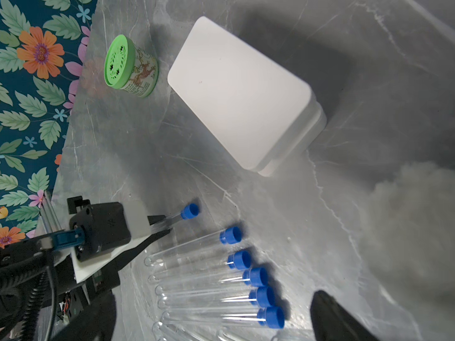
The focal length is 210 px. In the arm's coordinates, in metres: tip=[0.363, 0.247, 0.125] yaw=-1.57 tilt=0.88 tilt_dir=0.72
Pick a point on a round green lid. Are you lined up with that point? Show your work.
Round green lid: pixel (119, 66)
Where the gripper would land if it went straight down: (289, 264)
Error right in the picture ≈ -0.203 m
Error up in the picture ≈ 0.231 m
Picture right, in the arm's axes = (cos(yaw), sin(yaw)) = (cos(-1.57), sin(-1.57)) = (0.001, -1.000)
Picture up, in the arm's axes = (-sin(yaw), cos(yaw)) = (1.000, 0.001)
Move = error right · picture right + error up · picture up = -0.203 · (0.001, -1.000) + 0.231 · (1.000, 0.001) = (0.231, 0.203) m
Target = tip + move = (0.363, 0.247) + (0.231, 0.203) = (0.594, 0.450) m
Length of the move = √(0.231² + 0.203²) = 0.308 m
Lined up (within 0.02 m)? 0.308 ≥ 0.02, so no
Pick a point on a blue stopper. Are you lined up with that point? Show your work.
Blue stopper: pixel (230, 236)
Where the gripper would land if it went straight down: (289, 264)
Error right in the picture ≈ -0.052 m
Error up in the picture ≈ 0.019 m
Picture right, in the arm's axes = (cos(yaw), sin(yaw)) = (cos(-1.57), sin(-1.57)) = (0.001, -1.000)
Picture up, in the arm's axes = (-sin(yaw), cos(yaw)) = (1.000, 0.001)
Move = error right · picture right + error up · picture up = -0.052 · (0.001, -1.000) + 0.019 · (1.000, 0.001) = (0.019, 0.052) m
Target = tip + move = (0.363, 0.247) + (0.019, 0.052) = (0.382, 0.299) m
Length of the move = √(0.019² + 0.052²) = 0.055 m
Lined up (within 0.02 m)? 0.055 ≥ 0.02, so no
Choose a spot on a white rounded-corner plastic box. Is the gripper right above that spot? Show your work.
White rounded-corner plastic box: pixel (252, 103)
Where the gripper would land if it went straight down: (289, 264)
Error right in the picture ≈ -0.001 m
Error up in the picture ≈ 0.113 m
Picture right, in the arm's axes = (cos(yaw), sin(yaw)) = (cos(-1.57), sin(-1.57)) = (0.001, -1.000)
Picture up, in the arm's axes = (-sin(yaw), cos(yaw)) = (1.000, 0.001)
Move = error right · picture right + error up · picture up = -0.001 · (0.001, -1.000) + 0.113 · (1.000, 0.001) = (0.113, 0.001) m
Target = tip + move = (0.363, 0.247) + (0.113, 0.001) = (0.476, 0.248) m
Length of the move = √(0.113² + 0.001²) = 0.113 m
Lined up (within 0.02 m)? 0.113 ≥ 0.02, so no
